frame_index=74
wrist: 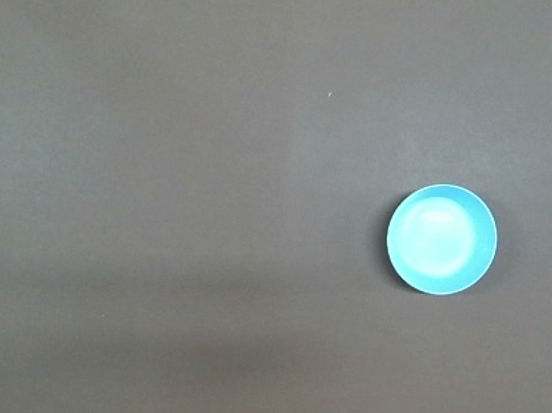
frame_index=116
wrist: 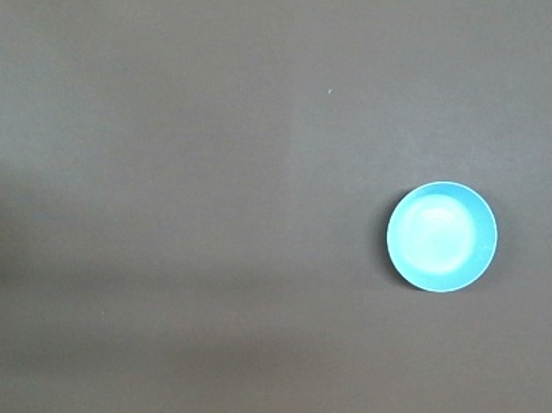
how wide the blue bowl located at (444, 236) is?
That'd be about 125 mm.
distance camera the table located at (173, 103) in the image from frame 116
Close to 606 mm.
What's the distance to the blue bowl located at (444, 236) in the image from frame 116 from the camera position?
The depth is 625 mm.
